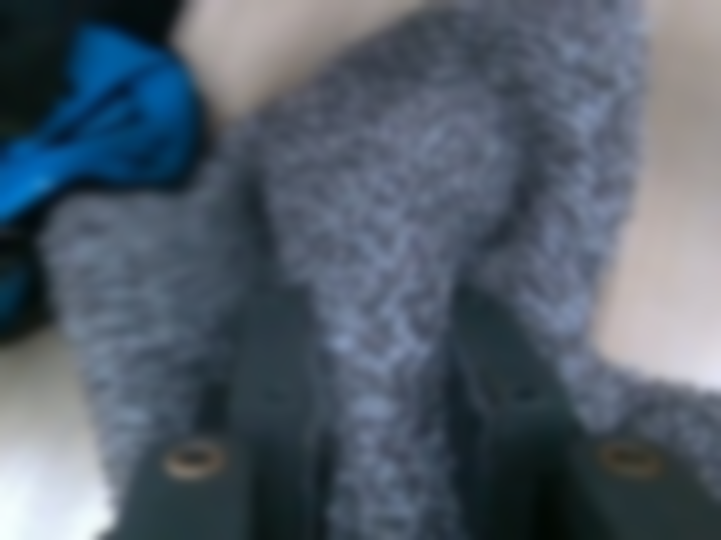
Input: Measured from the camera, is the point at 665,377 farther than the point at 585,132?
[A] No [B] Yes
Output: [B]
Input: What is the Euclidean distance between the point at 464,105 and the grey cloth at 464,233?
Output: 1.9cm.
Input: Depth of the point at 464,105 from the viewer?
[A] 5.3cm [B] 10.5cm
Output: [B]
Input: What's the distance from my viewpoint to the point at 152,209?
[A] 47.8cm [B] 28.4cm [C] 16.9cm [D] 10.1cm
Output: [D]
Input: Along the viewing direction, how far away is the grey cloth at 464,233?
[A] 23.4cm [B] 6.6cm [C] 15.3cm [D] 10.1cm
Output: [D]
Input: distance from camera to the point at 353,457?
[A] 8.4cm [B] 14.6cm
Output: [A]
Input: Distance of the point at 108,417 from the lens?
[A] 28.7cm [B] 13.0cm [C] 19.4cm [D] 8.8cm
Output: [D]
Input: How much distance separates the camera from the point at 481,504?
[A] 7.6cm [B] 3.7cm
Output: [A]
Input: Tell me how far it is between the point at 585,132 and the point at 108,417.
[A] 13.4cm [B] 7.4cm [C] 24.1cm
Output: [B]
